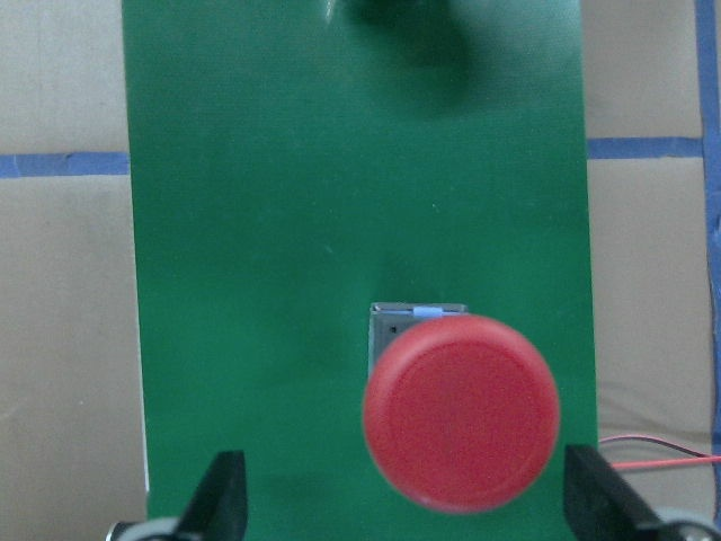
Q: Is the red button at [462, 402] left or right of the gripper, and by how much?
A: Right 12 mm.
